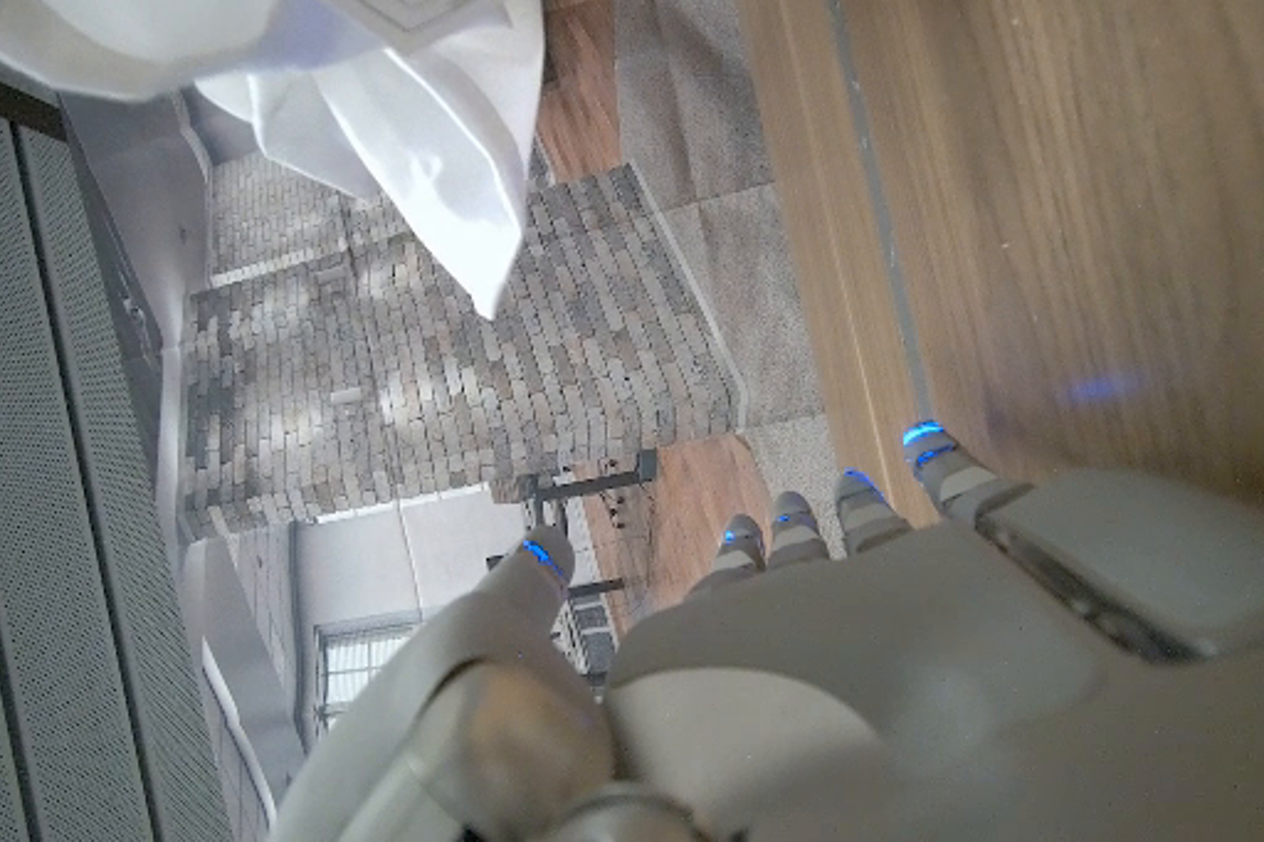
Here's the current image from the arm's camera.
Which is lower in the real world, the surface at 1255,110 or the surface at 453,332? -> The one that's lower is the surface at 1255,110.
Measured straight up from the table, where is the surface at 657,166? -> Measured up from the table, the surface at 657,166 is at 4.2 inches.
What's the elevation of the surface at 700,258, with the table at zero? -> The surface at 700,258 is 3.3 inches above the table.
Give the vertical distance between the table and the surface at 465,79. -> Measured up from the table, the surface at 465,79 is at 5.0 inches.
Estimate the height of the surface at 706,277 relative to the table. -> The surface at 706,277 is 3.2 inches above the table.
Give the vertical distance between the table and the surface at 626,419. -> The surface at 626,419 is 7.8 inches above the table.
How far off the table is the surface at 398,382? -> Measured up from the table, the surface at 398,382 is at 17.8 inches.
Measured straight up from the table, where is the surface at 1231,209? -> Measured up from the table, the surface at 1231,209 is at 0.0 inches.
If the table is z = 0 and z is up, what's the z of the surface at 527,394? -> Relative to the table, the height of the surface at 527,394 is 11.8 inches.
